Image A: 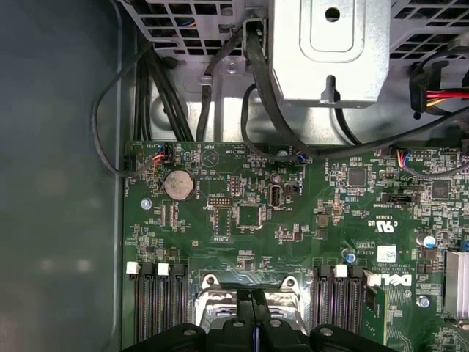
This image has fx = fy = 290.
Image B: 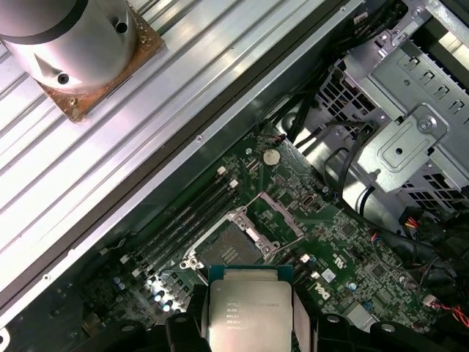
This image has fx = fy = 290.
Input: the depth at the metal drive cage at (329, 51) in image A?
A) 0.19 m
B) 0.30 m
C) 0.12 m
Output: C
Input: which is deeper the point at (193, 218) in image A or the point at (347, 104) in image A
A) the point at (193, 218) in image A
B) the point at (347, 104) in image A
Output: A
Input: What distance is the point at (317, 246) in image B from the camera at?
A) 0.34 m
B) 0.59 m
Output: A
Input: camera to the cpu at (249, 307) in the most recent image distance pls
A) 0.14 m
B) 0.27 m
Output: A
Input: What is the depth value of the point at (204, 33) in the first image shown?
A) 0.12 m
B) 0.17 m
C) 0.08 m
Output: B
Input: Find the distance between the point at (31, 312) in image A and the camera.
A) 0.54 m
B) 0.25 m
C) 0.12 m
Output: C
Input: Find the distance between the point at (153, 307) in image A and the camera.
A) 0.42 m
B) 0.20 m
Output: B
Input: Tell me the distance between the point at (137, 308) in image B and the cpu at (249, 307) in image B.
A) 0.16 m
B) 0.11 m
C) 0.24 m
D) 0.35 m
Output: C
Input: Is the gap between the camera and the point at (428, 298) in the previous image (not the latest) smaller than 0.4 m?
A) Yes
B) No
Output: A
